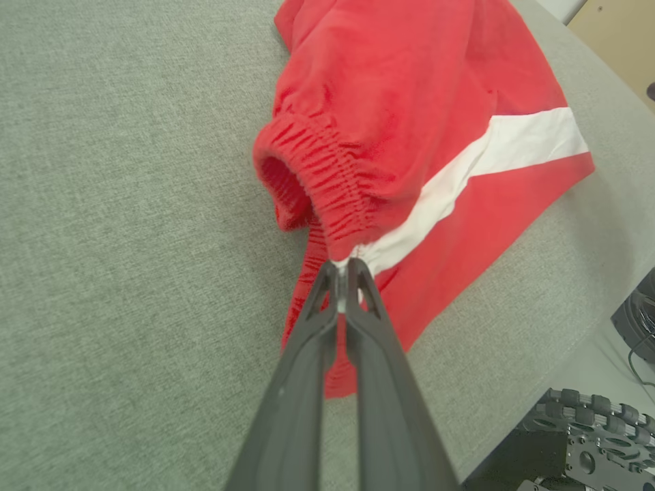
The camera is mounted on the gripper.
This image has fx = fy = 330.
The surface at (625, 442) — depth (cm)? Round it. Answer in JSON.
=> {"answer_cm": 38}
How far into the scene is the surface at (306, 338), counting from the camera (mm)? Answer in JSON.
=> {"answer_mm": 75}
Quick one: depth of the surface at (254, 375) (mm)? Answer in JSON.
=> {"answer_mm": 140}
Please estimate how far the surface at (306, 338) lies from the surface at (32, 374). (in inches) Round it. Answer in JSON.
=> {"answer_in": 4}
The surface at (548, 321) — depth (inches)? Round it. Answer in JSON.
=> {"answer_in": 8}
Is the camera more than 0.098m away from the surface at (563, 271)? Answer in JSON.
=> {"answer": true}
